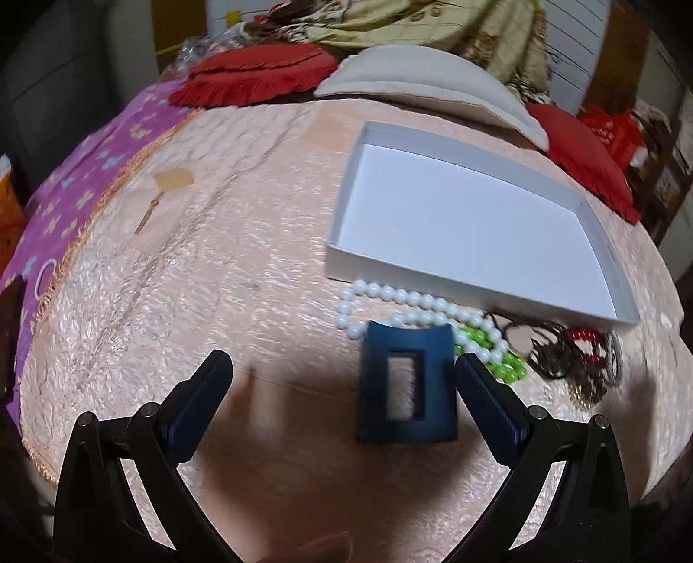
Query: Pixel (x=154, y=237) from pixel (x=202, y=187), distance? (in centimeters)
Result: About 7.3 centimeters.
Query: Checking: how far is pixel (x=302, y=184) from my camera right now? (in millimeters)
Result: About 235 millimeters.
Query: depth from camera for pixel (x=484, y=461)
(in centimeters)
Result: About 11.8 centimeters.
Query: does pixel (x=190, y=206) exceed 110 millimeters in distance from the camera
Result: Yep.
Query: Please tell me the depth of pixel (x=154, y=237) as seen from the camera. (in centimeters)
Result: About 19.3 centimeters.
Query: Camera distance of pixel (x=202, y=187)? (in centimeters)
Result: About 23.1 centimeters.
